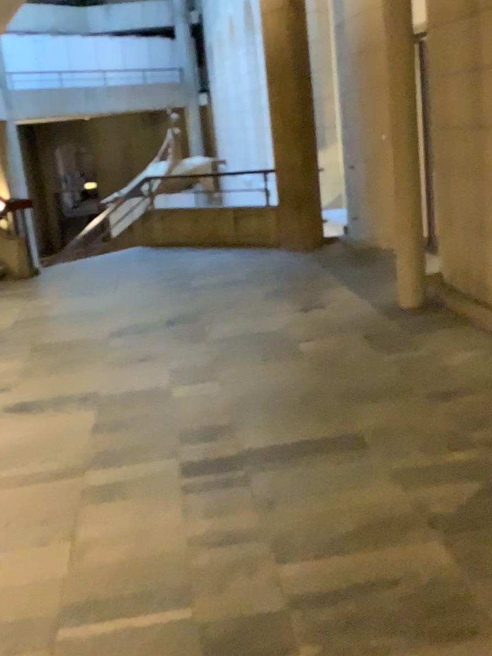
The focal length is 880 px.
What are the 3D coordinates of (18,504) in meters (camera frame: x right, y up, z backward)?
(-1.02, -0.79, -3.92)

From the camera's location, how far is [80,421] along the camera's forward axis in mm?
4966

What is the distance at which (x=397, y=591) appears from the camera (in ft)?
9.55

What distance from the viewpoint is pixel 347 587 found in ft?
9.73

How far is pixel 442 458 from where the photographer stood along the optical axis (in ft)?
13.0

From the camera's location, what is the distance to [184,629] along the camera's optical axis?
9.26ft

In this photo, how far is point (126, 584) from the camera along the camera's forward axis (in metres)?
3.14

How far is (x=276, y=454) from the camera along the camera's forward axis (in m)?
4.19

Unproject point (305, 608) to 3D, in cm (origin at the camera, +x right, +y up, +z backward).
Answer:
(19, -92, -287)

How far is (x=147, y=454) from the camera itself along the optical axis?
437 cm

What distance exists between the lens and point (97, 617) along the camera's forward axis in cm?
295

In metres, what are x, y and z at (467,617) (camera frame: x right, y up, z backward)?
(0.69, -0.89, -2.72)
